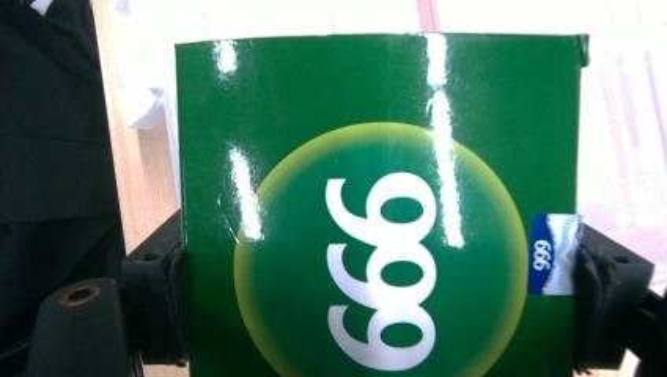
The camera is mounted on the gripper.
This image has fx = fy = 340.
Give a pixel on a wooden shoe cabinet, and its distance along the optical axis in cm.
Not visible.
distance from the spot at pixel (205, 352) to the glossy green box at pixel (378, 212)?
4.6 cm.
